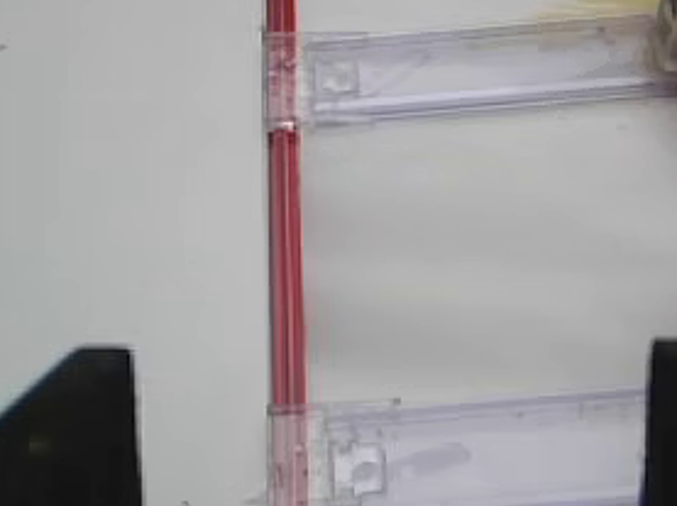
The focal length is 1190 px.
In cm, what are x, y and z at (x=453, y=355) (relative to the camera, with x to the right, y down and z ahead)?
(3.4, 3.0, 35.3)

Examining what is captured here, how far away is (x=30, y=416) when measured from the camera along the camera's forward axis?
102mm

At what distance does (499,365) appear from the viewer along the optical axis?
35.1 centimetres

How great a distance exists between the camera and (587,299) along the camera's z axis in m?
0.36

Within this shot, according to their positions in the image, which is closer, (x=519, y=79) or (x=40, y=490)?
(x=40, y=490)

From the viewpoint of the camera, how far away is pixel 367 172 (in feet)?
1.27

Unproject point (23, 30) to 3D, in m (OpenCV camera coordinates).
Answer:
(-0.112, -0.079, 0.427)

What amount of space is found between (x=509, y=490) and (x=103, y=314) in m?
0.13

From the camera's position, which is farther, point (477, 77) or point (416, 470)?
point (477, 77)

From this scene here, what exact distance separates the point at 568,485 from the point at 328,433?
6.8cm

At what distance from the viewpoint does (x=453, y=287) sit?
1.195 feet

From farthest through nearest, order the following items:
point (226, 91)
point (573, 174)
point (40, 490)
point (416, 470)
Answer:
point (226, 91)
point (573, 174)
point (416, 470)
point (40, 490)

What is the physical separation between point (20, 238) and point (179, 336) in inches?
2.54

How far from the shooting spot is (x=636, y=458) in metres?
0.33

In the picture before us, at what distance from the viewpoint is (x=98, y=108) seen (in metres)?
0.41

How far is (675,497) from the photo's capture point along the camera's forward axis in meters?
0.11

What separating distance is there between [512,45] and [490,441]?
0.14 meters

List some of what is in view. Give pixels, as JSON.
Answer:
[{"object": "clear plastic holder", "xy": [482, 67]}]
